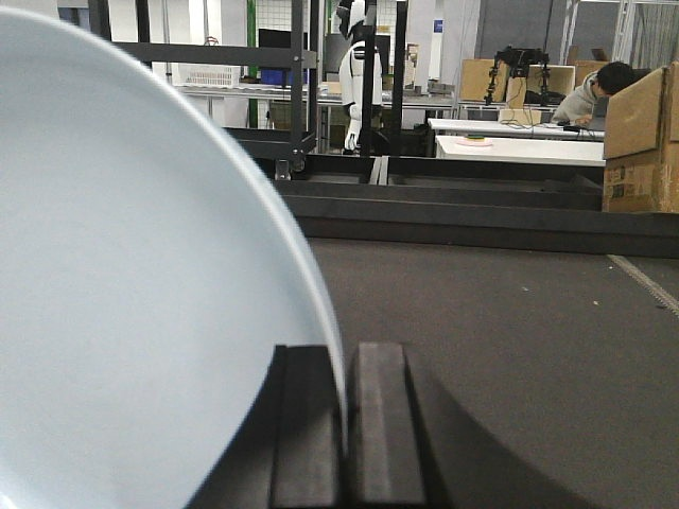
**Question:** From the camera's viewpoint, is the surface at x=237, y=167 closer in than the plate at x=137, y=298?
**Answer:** yes

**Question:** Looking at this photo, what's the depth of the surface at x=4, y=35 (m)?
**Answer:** approximately 0.124 m

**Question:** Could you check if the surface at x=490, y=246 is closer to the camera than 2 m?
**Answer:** yes

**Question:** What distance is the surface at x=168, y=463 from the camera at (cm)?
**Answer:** approximately 14.1 cm

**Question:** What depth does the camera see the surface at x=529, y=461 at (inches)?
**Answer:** approximately 18.8 in

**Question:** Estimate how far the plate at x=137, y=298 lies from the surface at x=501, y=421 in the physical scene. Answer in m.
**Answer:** approximately 0.476 m

